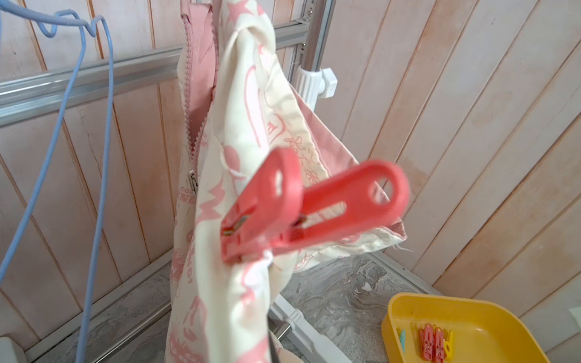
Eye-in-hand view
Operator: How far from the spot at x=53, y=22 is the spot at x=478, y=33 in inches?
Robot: 22.7 in
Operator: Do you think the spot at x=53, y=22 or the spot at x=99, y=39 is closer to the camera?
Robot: the spot at x=53, y=22
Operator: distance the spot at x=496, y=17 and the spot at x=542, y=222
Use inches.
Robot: 12.9 in
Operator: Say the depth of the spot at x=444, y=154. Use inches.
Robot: 23.4 in
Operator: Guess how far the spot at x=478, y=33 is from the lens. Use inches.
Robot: 19.4 in
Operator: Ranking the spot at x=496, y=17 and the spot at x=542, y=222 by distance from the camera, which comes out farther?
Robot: the spot at x=542, y=222
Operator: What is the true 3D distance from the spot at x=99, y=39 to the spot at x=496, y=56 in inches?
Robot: 22.5 in
